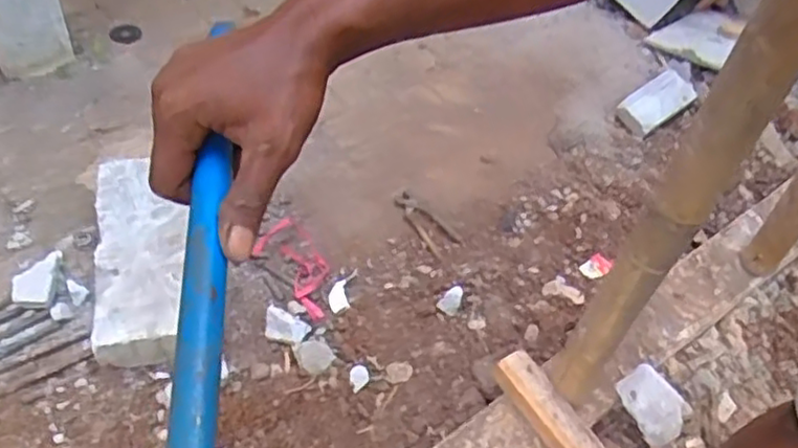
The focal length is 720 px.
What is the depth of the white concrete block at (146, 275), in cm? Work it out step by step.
Edge pixels: (142, 159), (136, 367)
Real size ≈ 37.5 cm
Size in the image = √((142 − 136)² + (367 − 159)²) = 208 px
Depth = focal length × real size ÷ size in the image = 720 × 37.5 ÷ 208 = 129.8 cm
